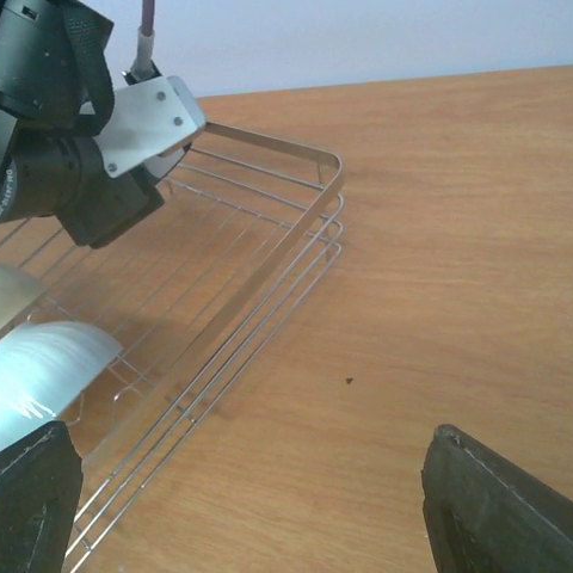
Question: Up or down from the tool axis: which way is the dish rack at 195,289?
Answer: You'd move down.

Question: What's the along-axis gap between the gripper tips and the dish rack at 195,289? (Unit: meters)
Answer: Looks like 0.347 m.

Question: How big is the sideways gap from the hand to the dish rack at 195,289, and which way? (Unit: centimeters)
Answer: Estimate: 5.7 cm left.

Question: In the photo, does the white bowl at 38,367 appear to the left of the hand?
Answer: yes

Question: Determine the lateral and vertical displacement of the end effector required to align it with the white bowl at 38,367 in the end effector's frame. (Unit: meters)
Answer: Move 0.138 m left and 0.108 m down.

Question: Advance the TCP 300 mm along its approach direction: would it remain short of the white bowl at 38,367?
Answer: no

